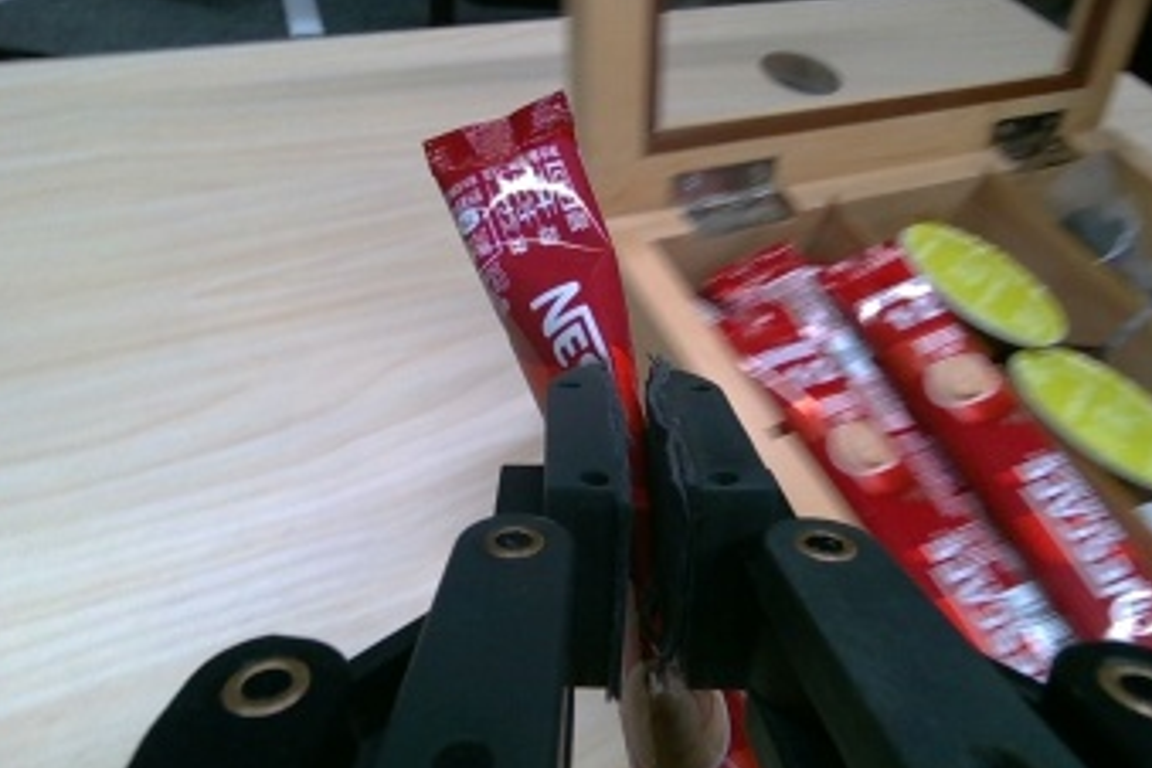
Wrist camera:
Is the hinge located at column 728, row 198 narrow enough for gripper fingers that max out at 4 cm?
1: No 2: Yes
2
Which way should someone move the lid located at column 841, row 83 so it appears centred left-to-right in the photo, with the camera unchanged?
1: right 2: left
2
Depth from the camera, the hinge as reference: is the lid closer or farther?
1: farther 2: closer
1
